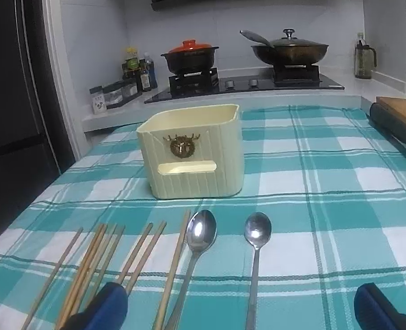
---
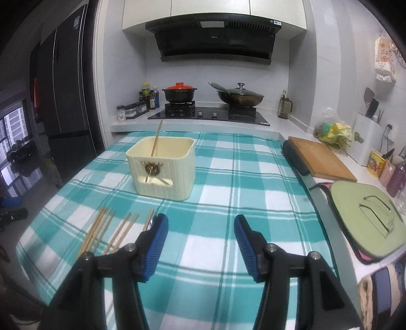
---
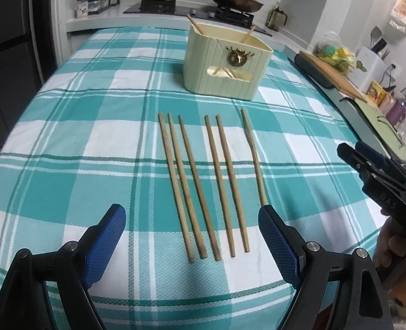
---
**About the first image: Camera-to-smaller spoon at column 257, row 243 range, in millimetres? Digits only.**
329

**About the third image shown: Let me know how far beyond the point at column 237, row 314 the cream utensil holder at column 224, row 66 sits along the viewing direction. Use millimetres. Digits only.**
171

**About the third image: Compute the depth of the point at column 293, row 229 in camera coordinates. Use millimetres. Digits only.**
88

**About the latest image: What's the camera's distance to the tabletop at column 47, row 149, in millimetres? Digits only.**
211

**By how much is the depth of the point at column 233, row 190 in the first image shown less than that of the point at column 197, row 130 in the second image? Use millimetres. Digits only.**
361

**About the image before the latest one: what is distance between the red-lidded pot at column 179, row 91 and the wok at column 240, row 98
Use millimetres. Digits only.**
391

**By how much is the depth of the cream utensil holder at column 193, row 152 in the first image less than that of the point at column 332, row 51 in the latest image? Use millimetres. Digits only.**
276

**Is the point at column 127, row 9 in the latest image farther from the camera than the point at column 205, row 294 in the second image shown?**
yes

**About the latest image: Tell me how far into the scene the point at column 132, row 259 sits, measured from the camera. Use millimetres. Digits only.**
166

